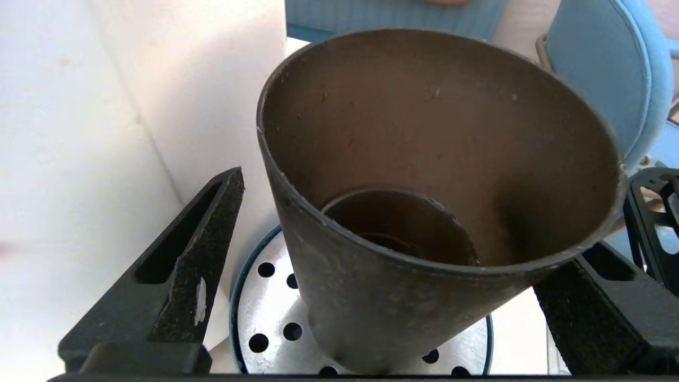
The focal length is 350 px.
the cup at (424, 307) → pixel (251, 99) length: 3.9 in
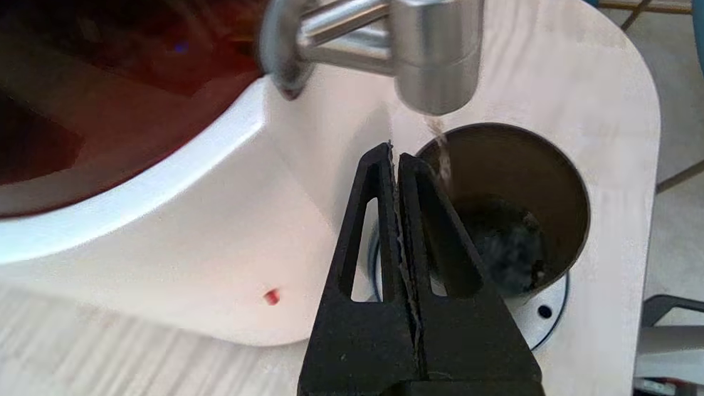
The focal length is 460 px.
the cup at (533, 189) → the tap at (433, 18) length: 5.8 in
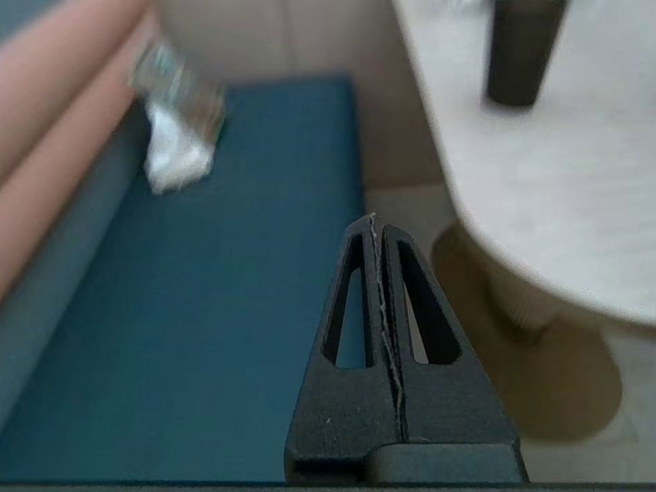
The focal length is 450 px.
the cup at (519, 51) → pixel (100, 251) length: 27.9 in
